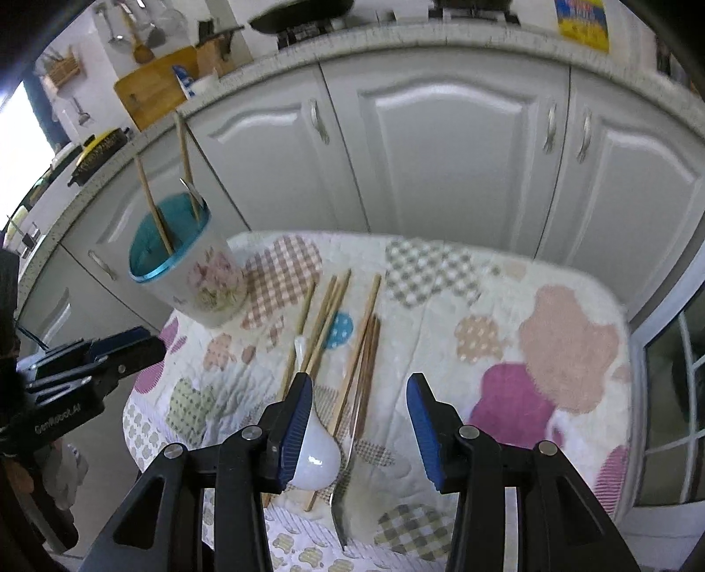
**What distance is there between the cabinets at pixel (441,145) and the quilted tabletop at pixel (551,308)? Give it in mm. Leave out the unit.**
383

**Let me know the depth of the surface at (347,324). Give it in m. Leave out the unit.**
0.268

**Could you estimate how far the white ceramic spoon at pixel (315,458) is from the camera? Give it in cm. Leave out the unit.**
19.3

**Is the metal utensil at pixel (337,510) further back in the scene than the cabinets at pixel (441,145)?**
no

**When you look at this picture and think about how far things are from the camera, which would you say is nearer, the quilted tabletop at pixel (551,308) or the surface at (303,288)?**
quilted tabletop at pixel (551,308)

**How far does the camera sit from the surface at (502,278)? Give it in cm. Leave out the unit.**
25.0

